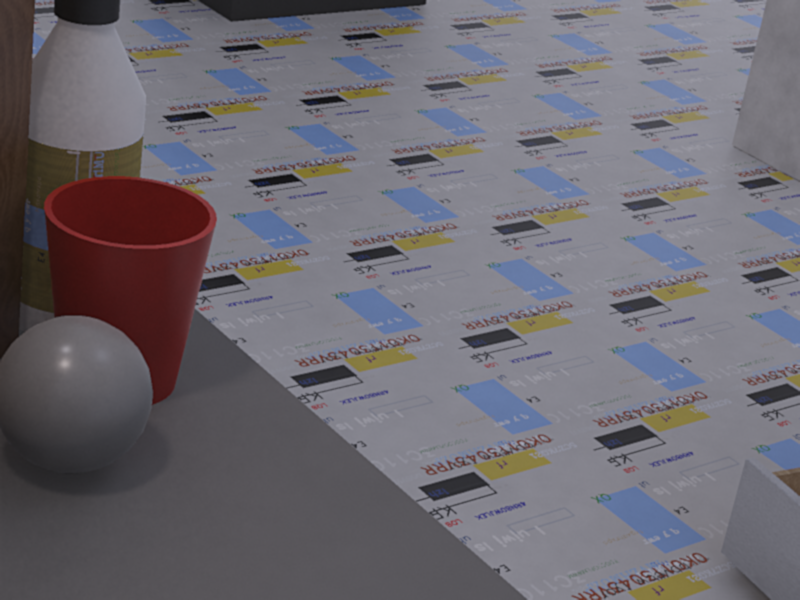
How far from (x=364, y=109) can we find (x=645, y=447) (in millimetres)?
1114

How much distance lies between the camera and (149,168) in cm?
275.1

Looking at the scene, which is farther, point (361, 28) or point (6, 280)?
point (361, 28)

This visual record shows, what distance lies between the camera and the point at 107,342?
0.735m

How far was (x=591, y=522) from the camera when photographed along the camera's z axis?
202.8 cm

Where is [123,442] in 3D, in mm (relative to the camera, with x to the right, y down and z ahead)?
(-115, 59, 739)

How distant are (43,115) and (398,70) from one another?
100.01 inches

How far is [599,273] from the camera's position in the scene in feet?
8.653

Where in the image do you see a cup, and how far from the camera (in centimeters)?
(131, 274), 77.0 centimeters

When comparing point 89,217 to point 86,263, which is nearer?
point 86,263

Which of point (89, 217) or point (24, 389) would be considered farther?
point (89, 217)

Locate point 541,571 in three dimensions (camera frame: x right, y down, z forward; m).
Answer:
(0.154, 0.295, 1.927)

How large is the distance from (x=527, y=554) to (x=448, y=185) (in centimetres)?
102.1

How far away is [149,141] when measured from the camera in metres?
2.847

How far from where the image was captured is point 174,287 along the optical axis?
0.784 meters

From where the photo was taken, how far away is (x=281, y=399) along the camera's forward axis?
840mm

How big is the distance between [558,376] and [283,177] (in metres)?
0.674

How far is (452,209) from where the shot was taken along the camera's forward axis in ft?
9.100
